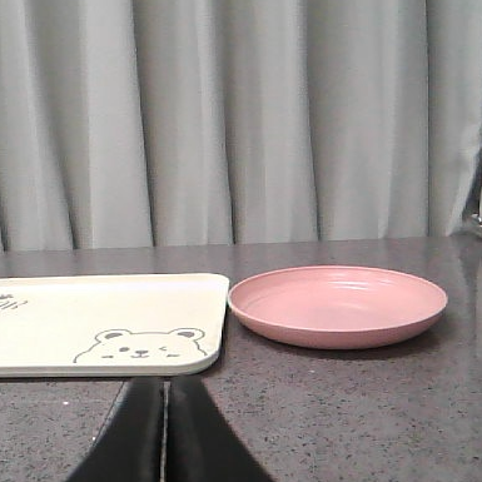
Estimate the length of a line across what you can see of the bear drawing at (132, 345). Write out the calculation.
Actual span ≈ 9.9 cm
Edges: (90, 346), (198, 344)
Span in the image = √((198 - 90)² + (346 - 344)²) = 108 px
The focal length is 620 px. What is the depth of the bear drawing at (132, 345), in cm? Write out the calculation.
Depth = focal length · actual span / span in the image = 620 · 9.9 / 108 = 56.8 cm
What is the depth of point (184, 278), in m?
0.74
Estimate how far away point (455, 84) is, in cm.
87.9
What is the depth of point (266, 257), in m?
0.87
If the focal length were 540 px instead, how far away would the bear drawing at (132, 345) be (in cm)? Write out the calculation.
Depth = focal length · actual span / span in the image = 540 · 9.9 / 108 = 49.5 cm
